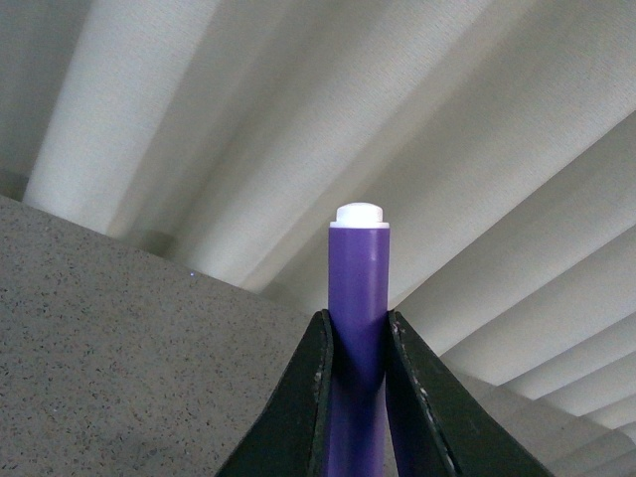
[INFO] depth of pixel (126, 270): 341 millimetres.
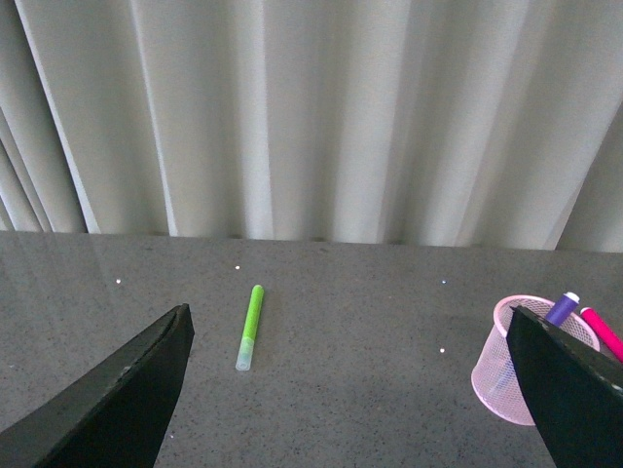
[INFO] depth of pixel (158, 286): 543 millimetres.
